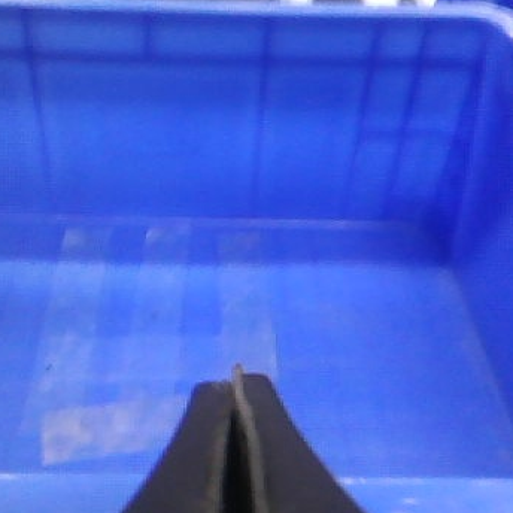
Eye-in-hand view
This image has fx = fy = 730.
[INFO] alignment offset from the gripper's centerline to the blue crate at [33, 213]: Left by 5.3 in and down by 3.7 in
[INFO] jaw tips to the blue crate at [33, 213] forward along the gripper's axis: 15.0 in
